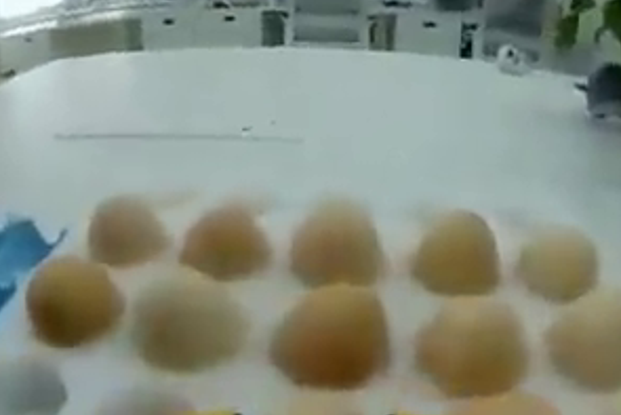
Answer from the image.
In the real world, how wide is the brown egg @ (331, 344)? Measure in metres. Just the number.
0.039
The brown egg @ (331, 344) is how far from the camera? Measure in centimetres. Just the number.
14.3
